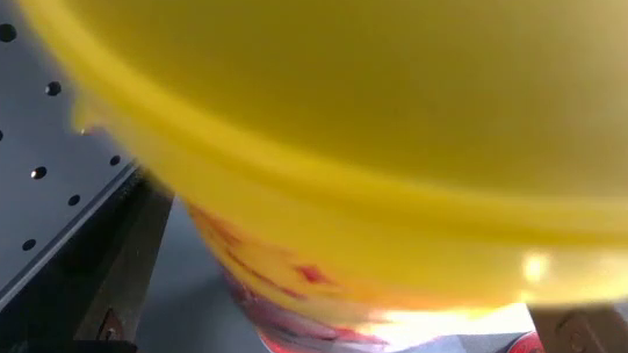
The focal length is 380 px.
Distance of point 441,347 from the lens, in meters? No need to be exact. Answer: 0.21 meters
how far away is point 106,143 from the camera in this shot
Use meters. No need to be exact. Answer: 0.17 meters
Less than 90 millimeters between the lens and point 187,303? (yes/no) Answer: No
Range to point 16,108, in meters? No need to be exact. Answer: 0.13 meters
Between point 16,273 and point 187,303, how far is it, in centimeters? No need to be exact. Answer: 8 centimeters
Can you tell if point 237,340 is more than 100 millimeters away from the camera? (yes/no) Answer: Yes
